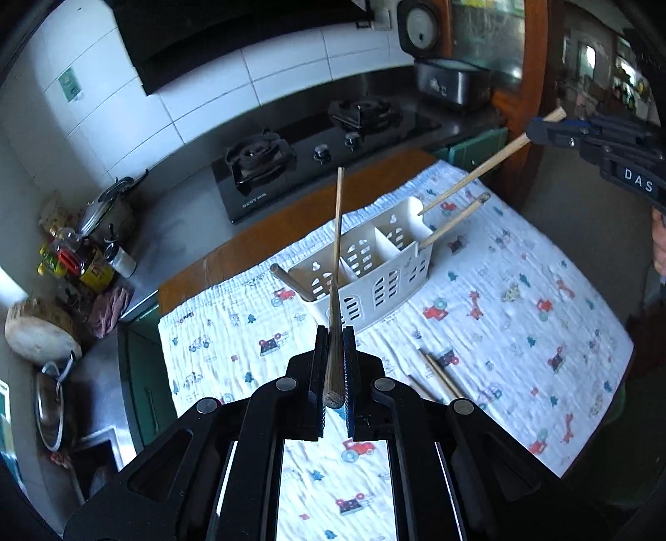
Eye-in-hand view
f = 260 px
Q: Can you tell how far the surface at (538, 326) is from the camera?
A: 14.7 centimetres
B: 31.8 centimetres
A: B
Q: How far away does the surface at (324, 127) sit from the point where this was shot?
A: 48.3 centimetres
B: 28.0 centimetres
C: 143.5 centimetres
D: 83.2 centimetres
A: D
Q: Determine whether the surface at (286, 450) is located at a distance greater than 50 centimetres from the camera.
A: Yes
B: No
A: B
